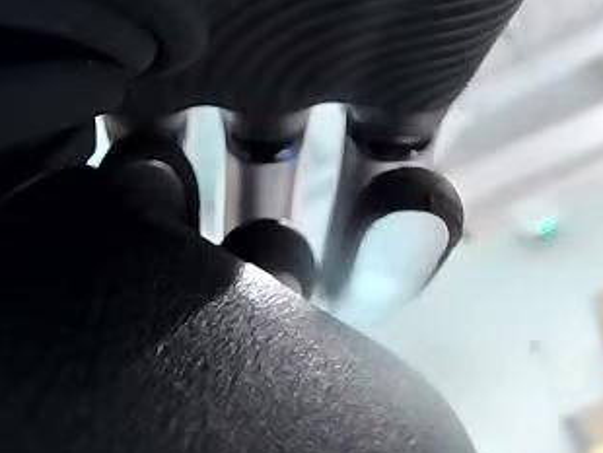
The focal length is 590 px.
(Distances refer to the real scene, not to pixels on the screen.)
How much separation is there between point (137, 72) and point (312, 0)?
0.034 m

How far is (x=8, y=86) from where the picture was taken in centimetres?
6.2

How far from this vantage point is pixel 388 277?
0.405 feet

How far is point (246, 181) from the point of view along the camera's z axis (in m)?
0.142

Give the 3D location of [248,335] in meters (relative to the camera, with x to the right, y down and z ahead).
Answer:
(-0.006, 0.013, 0.068)

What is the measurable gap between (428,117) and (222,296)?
0.234ft

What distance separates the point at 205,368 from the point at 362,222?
6.4cm

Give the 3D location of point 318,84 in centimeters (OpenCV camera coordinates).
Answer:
(0.2, -2.5, 11.4)

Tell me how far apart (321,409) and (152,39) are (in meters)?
0.049

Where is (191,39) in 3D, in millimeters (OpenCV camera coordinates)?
(-14, -24, 79)

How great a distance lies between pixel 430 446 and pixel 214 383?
0.027 meters

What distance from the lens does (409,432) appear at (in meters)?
0.069

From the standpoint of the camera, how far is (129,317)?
0.061 metres

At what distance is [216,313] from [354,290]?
2.36 inches

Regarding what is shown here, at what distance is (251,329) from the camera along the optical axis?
6.9cm

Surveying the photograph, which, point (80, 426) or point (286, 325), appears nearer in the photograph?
point (80, 426)

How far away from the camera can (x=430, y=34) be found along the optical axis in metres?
0.106

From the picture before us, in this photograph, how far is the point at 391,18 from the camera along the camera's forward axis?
0.102 meters

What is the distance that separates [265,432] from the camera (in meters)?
0.059
